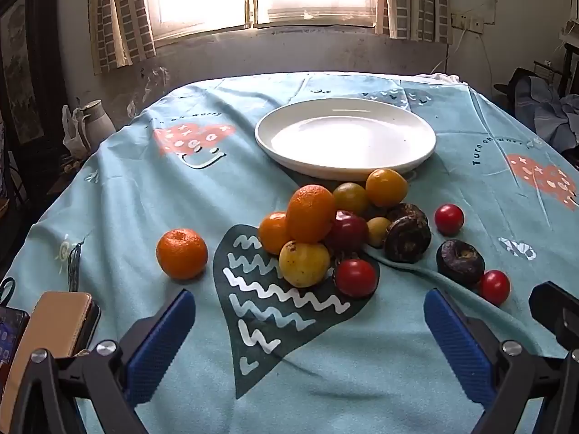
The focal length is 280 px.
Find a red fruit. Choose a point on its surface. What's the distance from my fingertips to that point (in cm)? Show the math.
Where the fingertips would meet: at (308, 281), depth ≈ 13.1 cm
Red fruit: at (356, 278), depth ≈ 20.0 cm
Forward = object depth − fingertip depth = 20.0 − 13.1 = 6.9 cm
Right of the fingertips ≈ 3.5 cm
Down from the fingertips ≈ 1.7 cm
Distance = √(forward² + right² + down²) = √(6.9² + 3.5² + 1.7²) = 7.9 cm
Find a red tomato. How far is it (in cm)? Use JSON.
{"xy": [449, 217], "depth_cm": 24.9}
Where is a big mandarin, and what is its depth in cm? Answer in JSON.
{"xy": [181, 251], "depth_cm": 21.1}
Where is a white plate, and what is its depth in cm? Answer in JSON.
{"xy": [323, 138], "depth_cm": 41.0}
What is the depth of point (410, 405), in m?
0.132
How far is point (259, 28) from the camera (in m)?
1.023
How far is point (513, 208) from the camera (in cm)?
27.3
